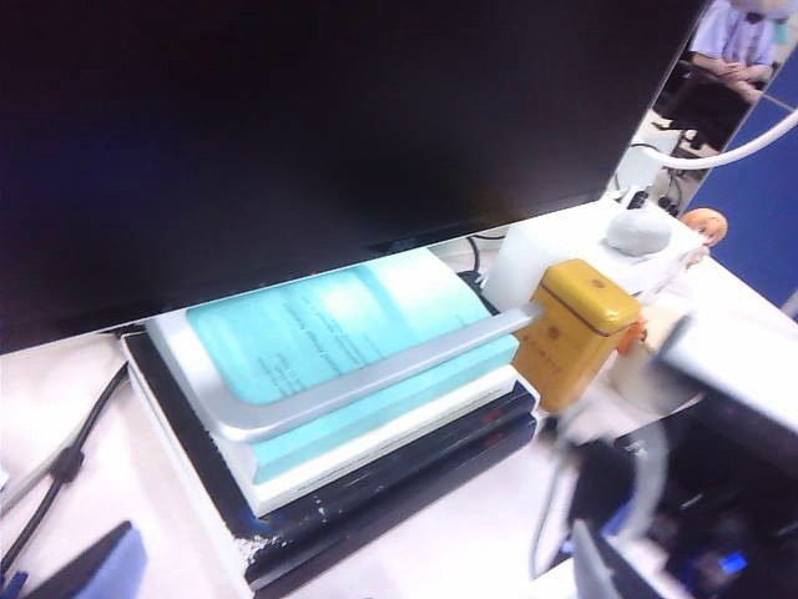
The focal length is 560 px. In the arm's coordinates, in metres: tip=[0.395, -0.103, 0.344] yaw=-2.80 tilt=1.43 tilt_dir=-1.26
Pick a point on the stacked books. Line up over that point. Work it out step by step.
Stacked books: pixel (338, 370)
Going straight down, the gripper lands: below the picture
Gap right in the picture ≈ -0.004 m
Gap up in the picture ≈ 0.246 m
Picture right, in the arm's axes = (cos(yaw), sin(yaw)) = (cos(-2.80), sin(-2.80)) = (-0.942, -0.335)
Picture up, in the arm's axes = (-sin(yaw), cos(yaw)) = (0.335, -0.942)
Move = gap right * picture right + gap up * picture up = -0.004 * (-0.942, -0.335) + 0.246 * (0.335, -0.942) = (0.086, -0.230) m
New position = tip + move = (0.395, -0.103) + (0.086, -0.230) = (0.481, -0.333) m
Distance to move = sqrt(0.086^2 + (-0.230)^2) = 0.246 m
Lined up to begin with (within 0.02 m)? 0.246 >= 0.02, so no
